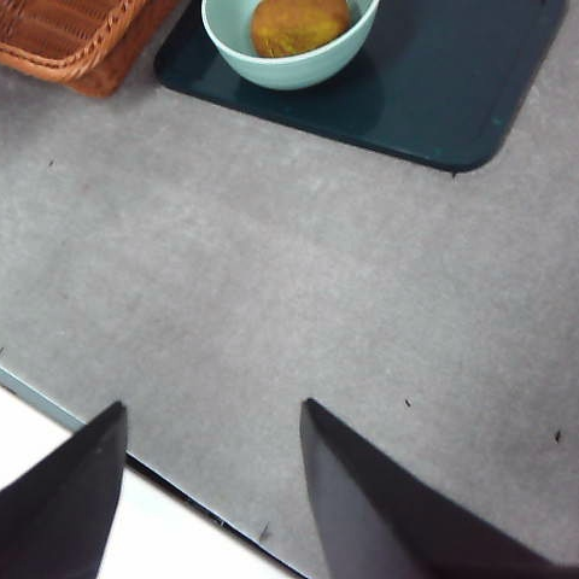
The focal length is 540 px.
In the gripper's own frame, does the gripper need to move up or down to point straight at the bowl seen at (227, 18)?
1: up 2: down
1
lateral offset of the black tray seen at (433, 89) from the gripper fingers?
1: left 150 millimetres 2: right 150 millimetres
2
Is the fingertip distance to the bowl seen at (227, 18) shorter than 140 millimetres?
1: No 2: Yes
1
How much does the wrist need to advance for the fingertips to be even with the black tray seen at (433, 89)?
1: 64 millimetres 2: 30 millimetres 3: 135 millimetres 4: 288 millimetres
4
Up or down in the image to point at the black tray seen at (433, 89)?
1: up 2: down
1
